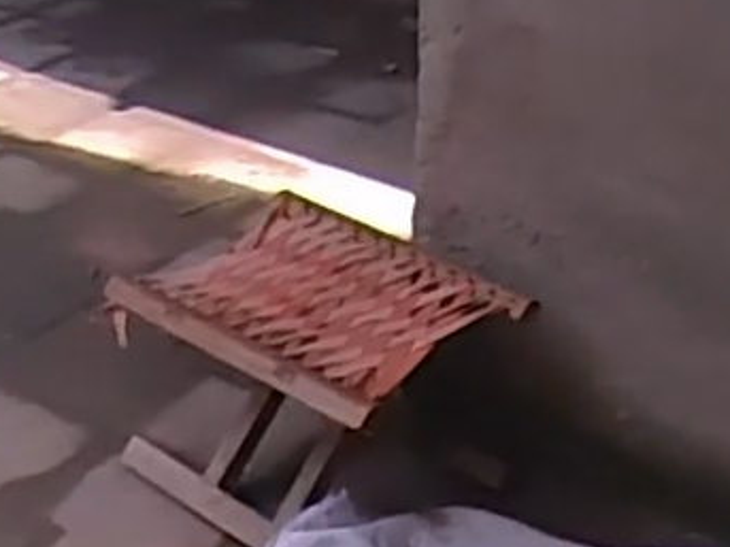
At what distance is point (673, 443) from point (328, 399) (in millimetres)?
410

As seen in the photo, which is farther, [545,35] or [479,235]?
[479,235]

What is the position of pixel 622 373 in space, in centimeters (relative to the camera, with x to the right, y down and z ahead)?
(26.0, 10.1, 135.1)

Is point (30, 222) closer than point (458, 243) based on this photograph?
No

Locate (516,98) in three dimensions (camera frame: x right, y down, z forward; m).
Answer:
(0.140, -0.162, 1.239)

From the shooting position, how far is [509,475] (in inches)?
55.46

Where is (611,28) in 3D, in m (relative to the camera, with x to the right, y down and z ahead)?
(0.213, -0.211, 1.160)

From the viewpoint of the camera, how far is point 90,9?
100.66 inches

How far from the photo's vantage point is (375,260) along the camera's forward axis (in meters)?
1.342

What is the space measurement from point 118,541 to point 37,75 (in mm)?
1264

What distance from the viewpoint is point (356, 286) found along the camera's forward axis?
1297 millimetres

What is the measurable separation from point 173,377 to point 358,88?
3.086 feet

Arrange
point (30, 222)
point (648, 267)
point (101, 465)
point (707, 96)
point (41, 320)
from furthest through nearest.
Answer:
point (30, 222) → point (41, 320) → point (101, 465) → point (648, 267) → point (707, 96)

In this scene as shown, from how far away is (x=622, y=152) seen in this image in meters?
1.221

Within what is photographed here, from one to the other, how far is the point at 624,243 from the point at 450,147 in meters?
0.192

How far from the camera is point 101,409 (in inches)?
58.80

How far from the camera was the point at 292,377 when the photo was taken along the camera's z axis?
115.5 centimetres

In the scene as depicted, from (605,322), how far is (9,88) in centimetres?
132.9

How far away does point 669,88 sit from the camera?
1.159 metres

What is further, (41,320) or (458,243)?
(41,320)

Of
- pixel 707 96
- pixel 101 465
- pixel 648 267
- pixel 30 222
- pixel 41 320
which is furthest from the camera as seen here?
pixel 30 222

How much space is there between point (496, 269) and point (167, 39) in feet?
5.171

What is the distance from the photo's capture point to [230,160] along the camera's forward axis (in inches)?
81.82
